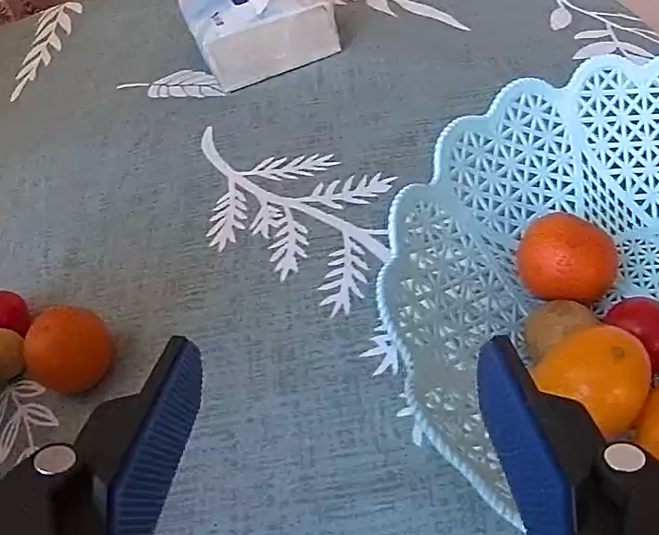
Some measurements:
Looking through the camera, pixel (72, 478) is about 7 cm away.
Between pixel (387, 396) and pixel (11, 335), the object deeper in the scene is pixel (11, 335).
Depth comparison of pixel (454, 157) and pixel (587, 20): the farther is pixel (587, 20).
